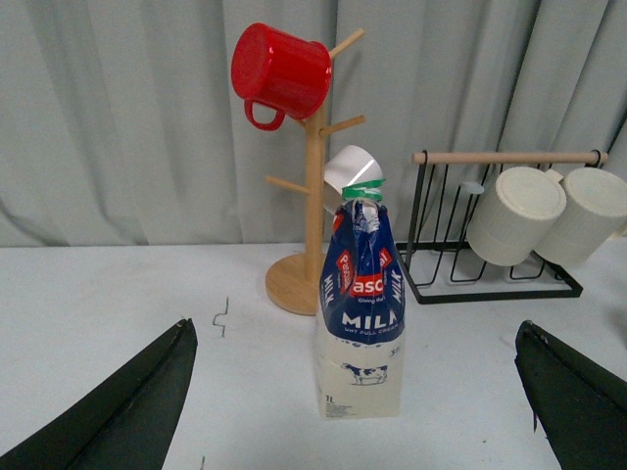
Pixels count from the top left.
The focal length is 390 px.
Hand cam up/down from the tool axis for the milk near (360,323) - Down
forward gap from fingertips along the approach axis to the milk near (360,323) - 0.134 meters
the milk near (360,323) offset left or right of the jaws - Right 0.024 meters
